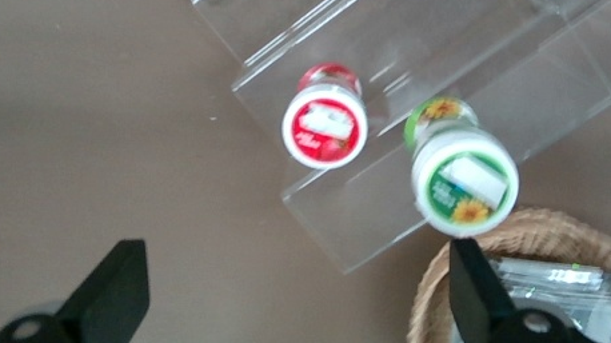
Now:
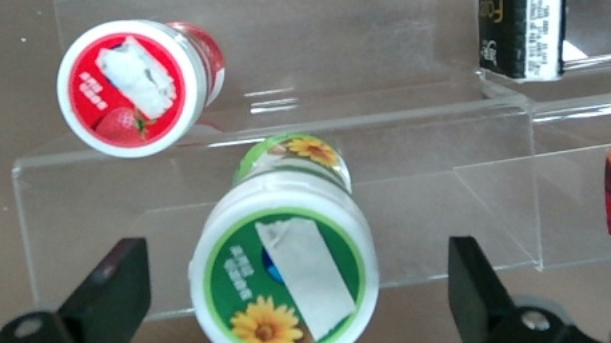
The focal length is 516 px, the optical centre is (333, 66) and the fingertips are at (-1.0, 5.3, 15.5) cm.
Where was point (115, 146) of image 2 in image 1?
[334, 162]
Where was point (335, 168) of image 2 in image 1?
[460, 114]
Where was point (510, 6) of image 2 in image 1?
out of view
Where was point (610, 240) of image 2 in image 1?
out of view
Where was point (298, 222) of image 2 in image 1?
[458, 160]
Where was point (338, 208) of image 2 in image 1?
[474, 140]
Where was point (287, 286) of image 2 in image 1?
[468, 191]
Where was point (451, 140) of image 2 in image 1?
[520, 54]
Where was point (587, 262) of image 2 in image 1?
out of view
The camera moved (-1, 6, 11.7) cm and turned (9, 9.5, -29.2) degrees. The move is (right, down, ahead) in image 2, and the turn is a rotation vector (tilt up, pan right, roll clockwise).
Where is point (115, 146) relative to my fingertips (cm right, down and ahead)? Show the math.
In image 1: (334, 162)
Lens distortion: small
With the camera's turn undone = (334, 162) rotated by (-9, -9.5, 29.2) degrees = (178, 214)
Disparity in y = 214 − 146 = 68 px
Pixels from centre = 214 − 66 = 148 px
Depth = (focal length × move down − pixels from centre × move ahead) / disparity = (516 × 6 − 148 × 11.7) / 68 = (3096 − 1731.6) / 68 = 1364.4 / 68 = 20.1 cm
Right of the camera = (x − centre x) × depth / focal length = (115 − 333) × 20.1 / 516 = -8.5 cm
Down from the camera = (y − centre y) × depth / focal length = (146 − 66) × 20.1 / 516 = 3.1 cm
Offset = (right, down, depth) − fingertips = (-8.5, 3.1, 20.1) − (-1.0, 5.3, 15.5) = (-7.5, -2.2, 4.6) cm
Between the fingers? no
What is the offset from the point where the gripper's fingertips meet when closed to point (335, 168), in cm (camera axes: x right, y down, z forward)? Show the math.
In image 1: (460, 114)
Lens distortion: small
With the camera's turn undone = (460, 114) rotated by (-9, -9.5, 29.2) degrees = (318, 228)
Disparity in y = 228 − 168 = 60 px
Pixels from centre = 228 − 66 = 162 px
Depth = (focal length × move down − pixels from centre × move ahead) / disparity = (516 × 6 − 162 × 11.7) / 60 = (3096 − 1895.4) / 60 = 1200.6 / 60 = 20.0 cm
Right of the camera = (x − centre x) × depth / focal length = (335 − 333) × 20.0 / 516 = 0.1 cm
Down from the camera = (y − centre y) × depth / focal length = (168 − 66) × 20.0 / 516 = 4.0 cm
Offset = (right, down, depth) − fingertips = (0.1, 4.0, 20.0) − (-1.0, 5.3, 15.5) = (1.1, -1.3, 4.5) cm
Between the fingers? no
